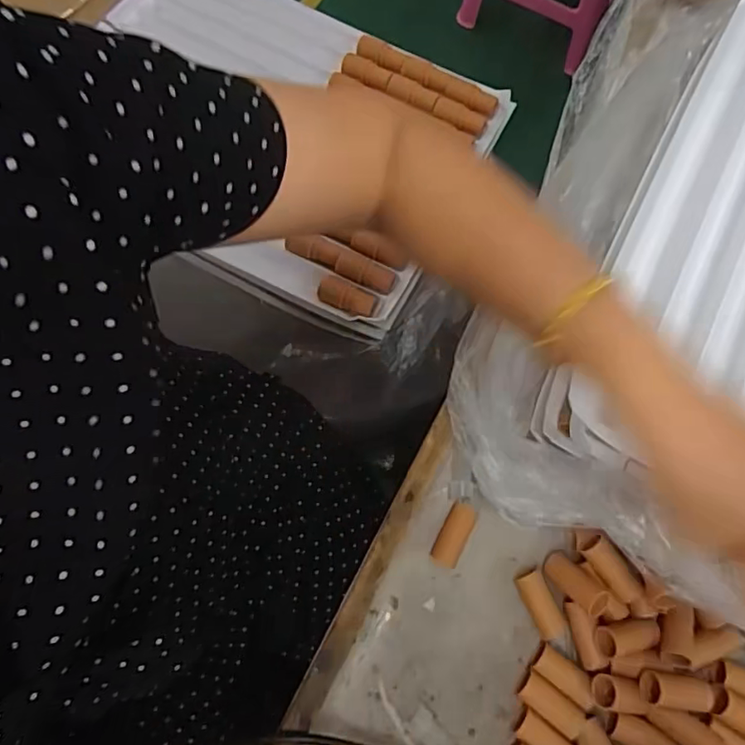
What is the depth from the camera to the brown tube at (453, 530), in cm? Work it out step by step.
Opposite edges: (468, 503), (439, 565)
Actual span parallel to the image plane ≈ 5.2 cm
Apparent span = √((468 − 439)² + (565 − 503)²) = 68 px
Focal length ≈ 560 px
Distance from the camera = focal length × actual span ÷ apparent span = 560 × 5.2 ÷ 68 = 42.8 cm
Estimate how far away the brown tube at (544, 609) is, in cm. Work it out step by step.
Opposite edges: (524, 572), (559, 641)
Actual span parallel to the image plane ≈ 5.7 cm
Apparent span = √((559 − 524)² + (641 − 572)²) = 77 px
Distance from the camera = focal length × actual span ÷ apparent span = 560 × 5.7 ÷ 77 = 41.5 cm
